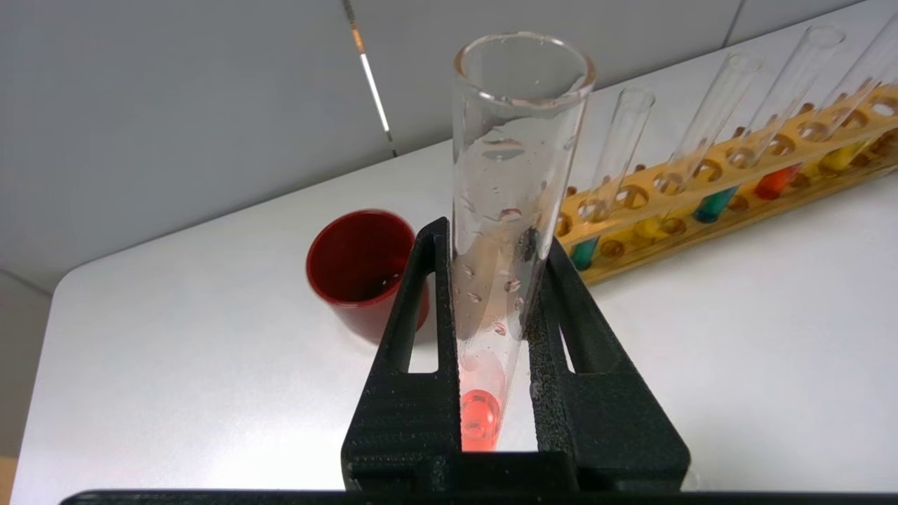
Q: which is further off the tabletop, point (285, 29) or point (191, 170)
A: point (285, 29)
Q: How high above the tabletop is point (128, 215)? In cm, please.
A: 3.8
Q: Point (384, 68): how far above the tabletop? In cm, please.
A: 10.1
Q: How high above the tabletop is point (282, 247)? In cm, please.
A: 0.0
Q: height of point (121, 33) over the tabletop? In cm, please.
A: 19.6
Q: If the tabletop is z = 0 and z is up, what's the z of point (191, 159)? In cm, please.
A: 7.6
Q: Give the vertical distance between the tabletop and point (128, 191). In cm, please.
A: 6.6
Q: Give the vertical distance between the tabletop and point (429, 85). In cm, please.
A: 6.8
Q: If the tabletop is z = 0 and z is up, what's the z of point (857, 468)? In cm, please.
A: 0.0
